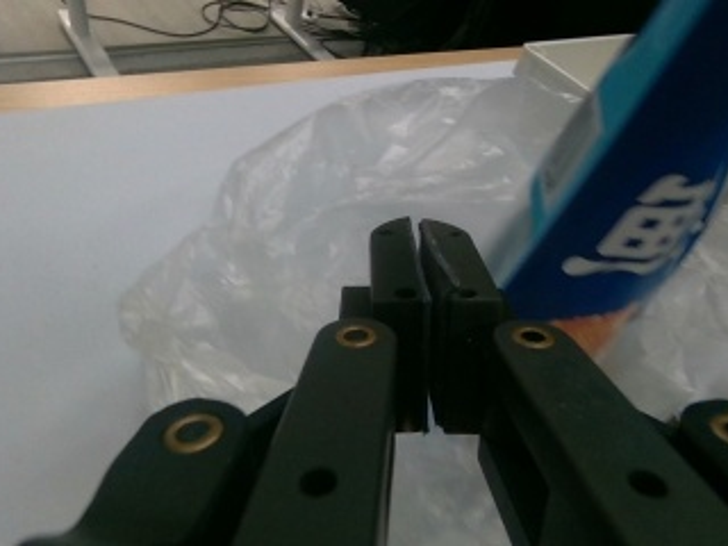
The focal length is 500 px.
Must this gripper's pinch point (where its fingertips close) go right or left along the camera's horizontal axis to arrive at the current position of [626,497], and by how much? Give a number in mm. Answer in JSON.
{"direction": "right", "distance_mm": 17}

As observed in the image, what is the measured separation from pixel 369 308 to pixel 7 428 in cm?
18.3

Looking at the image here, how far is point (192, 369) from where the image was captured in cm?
21.8

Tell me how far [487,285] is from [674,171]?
0.225 feet

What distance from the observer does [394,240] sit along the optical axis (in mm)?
113

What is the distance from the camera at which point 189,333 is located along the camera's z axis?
22.7 centimetres

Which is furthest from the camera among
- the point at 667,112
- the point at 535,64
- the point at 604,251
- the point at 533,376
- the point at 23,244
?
the point at 535,64

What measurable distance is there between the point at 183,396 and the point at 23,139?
206 millimetres

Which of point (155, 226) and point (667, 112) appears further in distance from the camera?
point (155, 226)

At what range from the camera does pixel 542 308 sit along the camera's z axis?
0.15 metres

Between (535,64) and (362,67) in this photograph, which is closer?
(535,64)

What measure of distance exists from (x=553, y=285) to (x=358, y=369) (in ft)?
0.30

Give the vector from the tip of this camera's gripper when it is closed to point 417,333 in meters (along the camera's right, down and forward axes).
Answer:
(0.001, 0.015, -0.022)

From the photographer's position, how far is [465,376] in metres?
0.09

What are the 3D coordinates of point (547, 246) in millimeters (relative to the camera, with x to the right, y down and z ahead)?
(50, -7, 134)

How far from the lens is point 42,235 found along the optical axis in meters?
0.26

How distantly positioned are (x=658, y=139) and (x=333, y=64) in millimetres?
434

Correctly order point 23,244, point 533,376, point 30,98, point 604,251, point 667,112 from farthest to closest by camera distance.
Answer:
point 30,98, point 23,244, point 604,251, point 667,112, point 533,376

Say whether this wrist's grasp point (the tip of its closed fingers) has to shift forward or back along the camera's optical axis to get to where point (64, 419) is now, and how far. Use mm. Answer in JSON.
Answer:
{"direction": "forward", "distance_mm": 96}

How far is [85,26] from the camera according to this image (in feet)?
4.88

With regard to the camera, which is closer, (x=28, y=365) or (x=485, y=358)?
(x=485, y=358)

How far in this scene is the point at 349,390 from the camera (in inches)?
2.57

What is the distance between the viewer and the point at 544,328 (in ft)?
0.26

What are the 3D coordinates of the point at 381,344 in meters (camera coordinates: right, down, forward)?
(0.003, 0.011, 0.075)

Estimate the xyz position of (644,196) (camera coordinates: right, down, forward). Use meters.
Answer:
(0.073, -0.020, 0.125)

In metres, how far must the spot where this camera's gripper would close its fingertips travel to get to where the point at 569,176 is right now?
0.05

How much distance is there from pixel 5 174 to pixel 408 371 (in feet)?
0.97
